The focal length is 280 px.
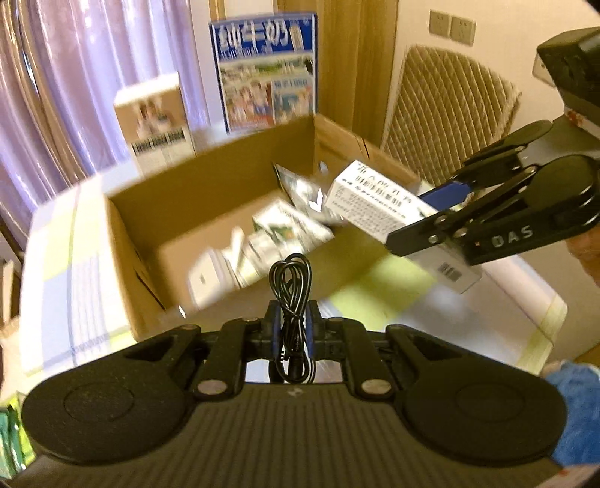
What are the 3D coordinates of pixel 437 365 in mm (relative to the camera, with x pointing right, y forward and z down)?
(38, 65, 33)

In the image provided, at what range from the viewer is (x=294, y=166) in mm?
420

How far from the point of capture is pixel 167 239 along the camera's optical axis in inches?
13.97

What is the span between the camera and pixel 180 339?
0.273 ft

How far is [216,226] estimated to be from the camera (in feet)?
1.26

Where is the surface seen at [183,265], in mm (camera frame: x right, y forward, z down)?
(-151, 344, 24)

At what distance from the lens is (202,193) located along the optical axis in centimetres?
34.0

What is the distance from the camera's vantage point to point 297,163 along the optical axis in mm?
422

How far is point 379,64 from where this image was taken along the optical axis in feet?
2.40

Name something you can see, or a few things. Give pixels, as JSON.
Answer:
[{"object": "coiled black cable", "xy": [291, 289]}]

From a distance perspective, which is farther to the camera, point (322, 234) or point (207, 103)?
point (207, 103)

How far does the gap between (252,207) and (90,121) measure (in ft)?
2.96

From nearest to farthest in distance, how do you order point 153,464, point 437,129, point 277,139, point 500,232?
point 153,464 < point 500,232 < point 277,139 < point 437,129

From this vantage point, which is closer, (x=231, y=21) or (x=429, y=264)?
(x=429, y=264)

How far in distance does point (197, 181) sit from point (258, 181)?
9.7 cm

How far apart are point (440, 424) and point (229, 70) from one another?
0.59 meters

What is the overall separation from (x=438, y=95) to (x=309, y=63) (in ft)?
1.39

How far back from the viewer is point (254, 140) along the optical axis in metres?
0.34
